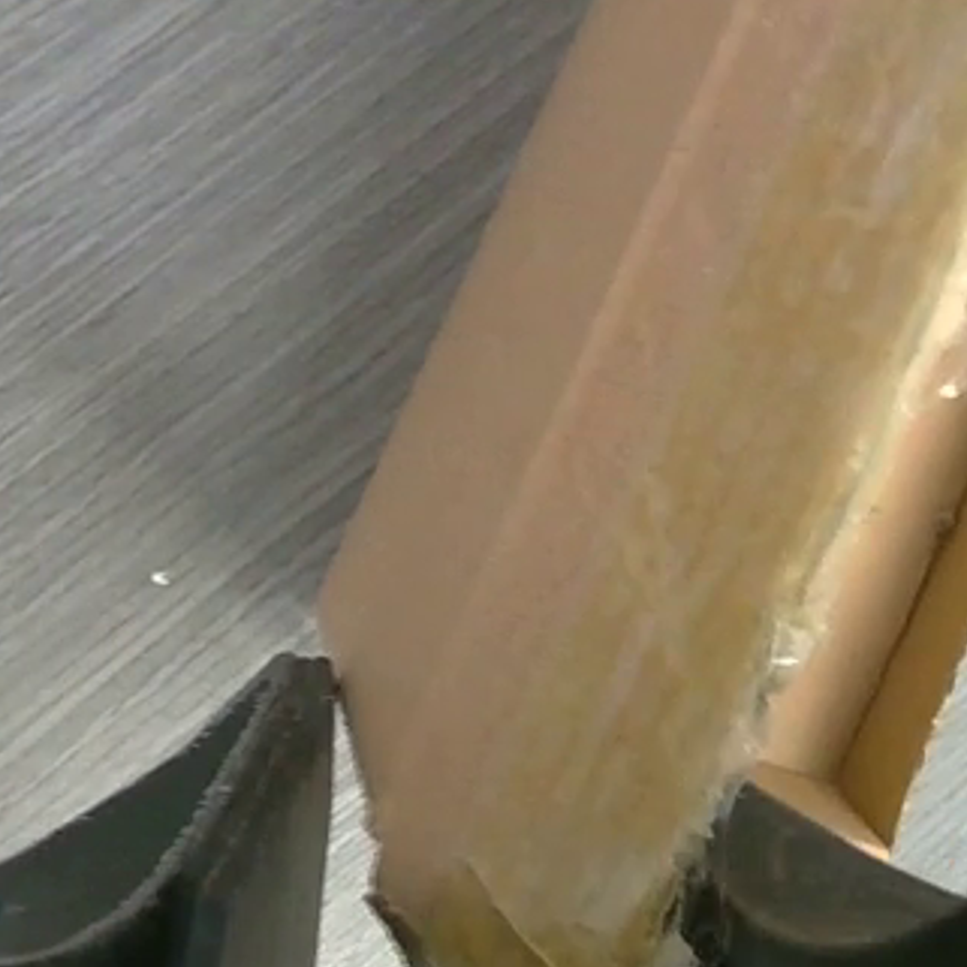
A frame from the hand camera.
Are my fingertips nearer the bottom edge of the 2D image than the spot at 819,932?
No.
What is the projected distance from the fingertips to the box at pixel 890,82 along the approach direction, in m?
Close to 0.009 meters.
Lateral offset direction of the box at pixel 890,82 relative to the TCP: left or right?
right
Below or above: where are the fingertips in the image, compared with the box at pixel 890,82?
The fingertips appear below the box at pixel 890,82 in the image.
